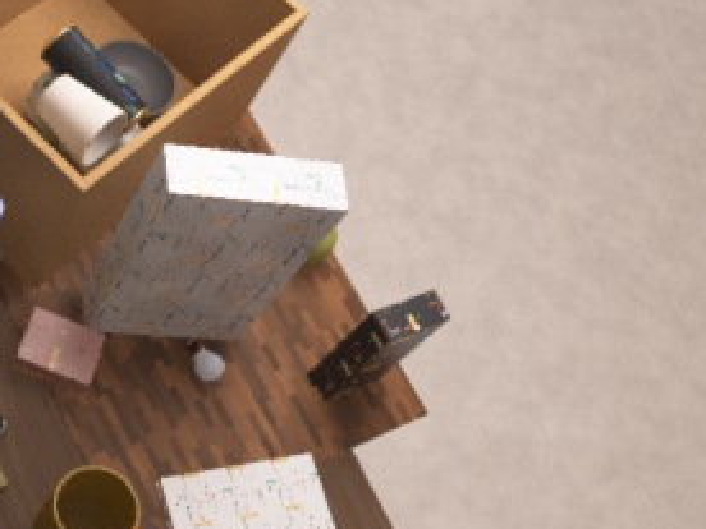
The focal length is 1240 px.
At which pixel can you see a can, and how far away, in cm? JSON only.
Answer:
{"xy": [93, 72], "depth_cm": 140.3}

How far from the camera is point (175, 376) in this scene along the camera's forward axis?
143.6 cm

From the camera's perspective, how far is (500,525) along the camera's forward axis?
2610 millimetres

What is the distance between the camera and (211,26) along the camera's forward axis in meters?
1.58

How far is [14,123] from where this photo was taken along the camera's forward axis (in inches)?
48.82

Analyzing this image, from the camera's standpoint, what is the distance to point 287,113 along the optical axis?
113.99 inches

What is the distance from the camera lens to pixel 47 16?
1604mm

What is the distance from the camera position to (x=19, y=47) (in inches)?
61.43
